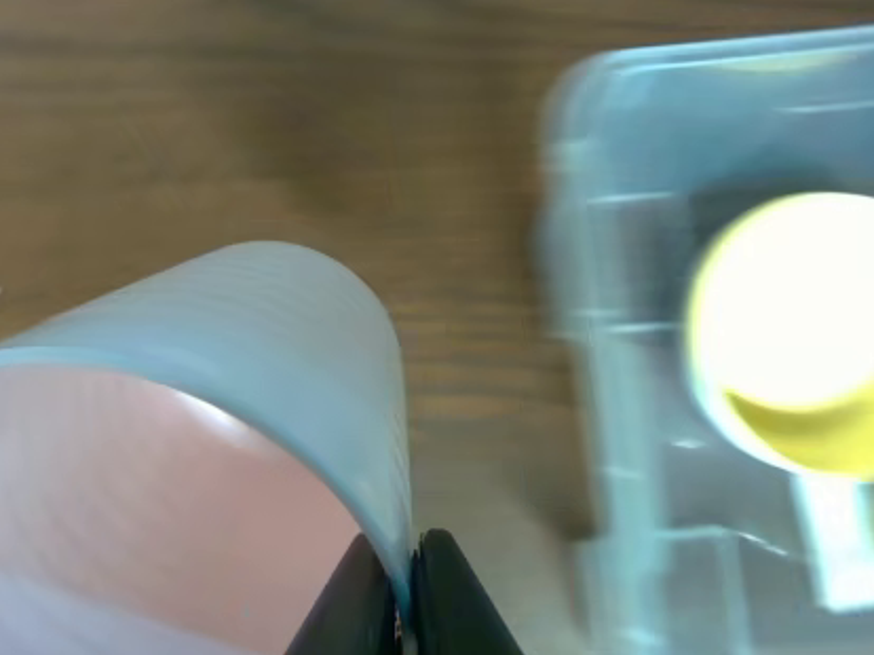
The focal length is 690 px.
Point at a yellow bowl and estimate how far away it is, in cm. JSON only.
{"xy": [841, 317], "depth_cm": 32.3}
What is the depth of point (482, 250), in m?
0.361
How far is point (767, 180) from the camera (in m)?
0.354
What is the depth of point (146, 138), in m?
0.370
